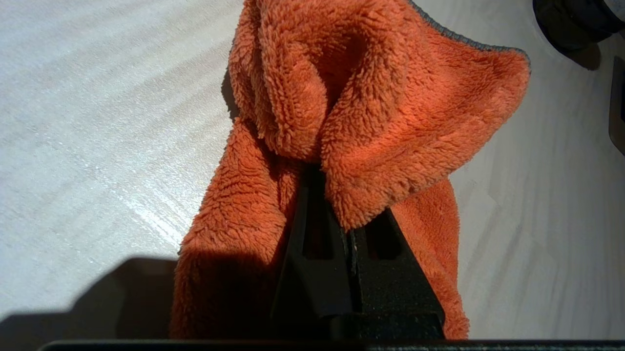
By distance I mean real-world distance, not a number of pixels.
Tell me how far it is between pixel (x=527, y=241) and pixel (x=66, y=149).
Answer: Roughly 21.8 centimetres.
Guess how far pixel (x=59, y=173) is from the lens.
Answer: Roughly 9.5 centimetres.
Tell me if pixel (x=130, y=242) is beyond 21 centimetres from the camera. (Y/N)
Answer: N.
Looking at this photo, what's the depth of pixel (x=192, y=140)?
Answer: Roughly 11.4 centimetres.
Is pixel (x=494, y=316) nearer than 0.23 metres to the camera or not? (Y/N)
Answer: Y.
